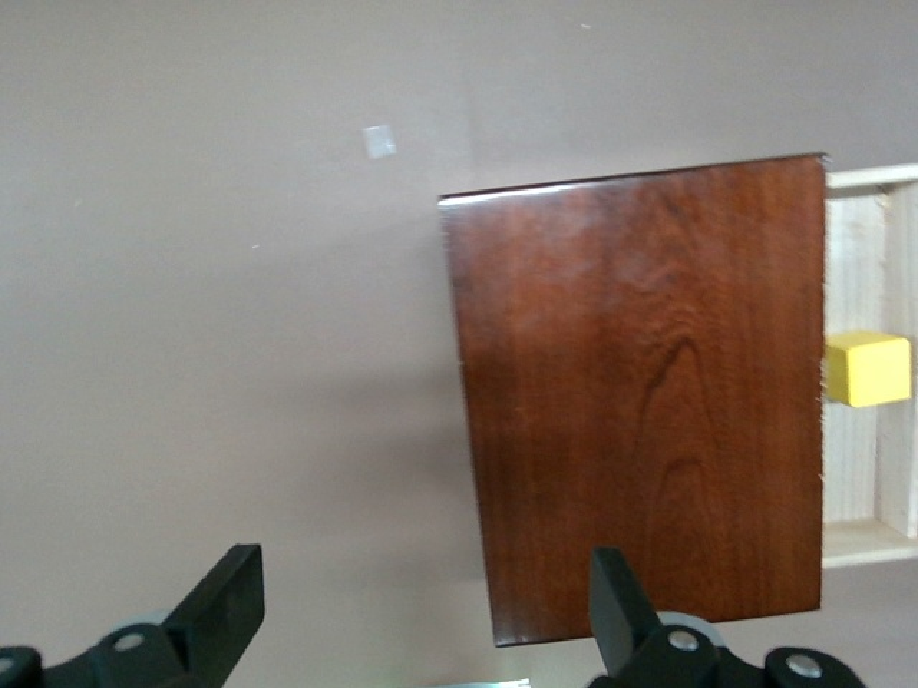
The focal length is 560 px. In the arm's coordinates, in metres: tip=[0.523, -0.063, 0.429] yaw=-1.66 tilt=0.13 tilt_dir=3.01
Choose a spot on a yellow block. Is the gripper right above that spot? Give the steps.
Yellow block: pixel (868, 364)
Where the gripper would land: (456, 319)
Offset right in the image ≈ 0.333 m
Offset up in the image ≈ -0.017 m
Image right, in the arm's axes = (cos(yaw), sin(yaw)) = (cos(-1.66), sin(-1.66)) = (-0.089, -0.996)
Image up, in the arm's axes = (-sin(yaw), cos(yaw)) = (0.996, -0.089)
Move = offset right * image right + offset up * image up = 0.333 * (-0.089, -0.996) + (-0.017) * (0.996, -0.089) = (-0.047, -0.330) m
New position = tip + move = (0.523, -0.063) + (-0.047, -0.330) = (0.476, -0.393) m
Distance to move = sqrt((-0.047)^2 + (-0.330)^2) = 0.333 m
Lined up (within 0.02 m)? 0.333 >= 0.02, so no
